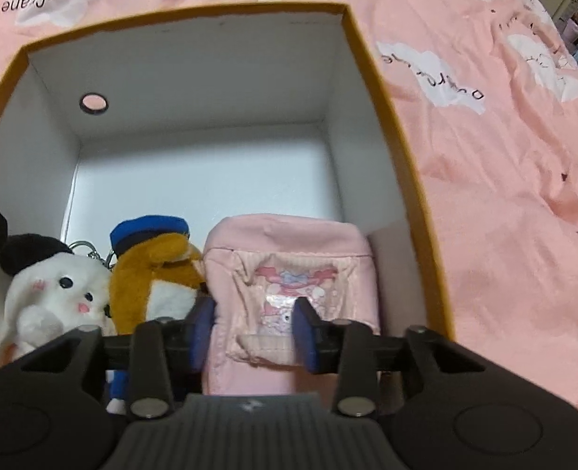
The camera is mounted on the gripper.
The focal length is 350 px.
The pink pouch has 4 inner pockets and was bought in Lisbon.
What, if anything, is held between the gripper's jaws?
Nothing clearly held

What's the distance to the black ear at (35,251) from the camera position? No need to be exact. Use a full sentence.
The black ear at (35,251) lies at roughly 16 centimetres from the camera.

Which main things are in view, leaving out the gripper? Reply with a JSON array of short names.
["open box", "white plush toy", "brown plush toy", "pink fabric pouch", "pink patterned fabric"]

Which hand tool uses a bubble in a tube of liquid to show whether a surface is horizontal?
A spirit level

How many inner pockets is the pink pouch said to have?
The pink pouch is said to have 4 inner pockets.

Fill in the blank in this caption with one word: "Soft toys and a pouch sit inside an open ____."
Box

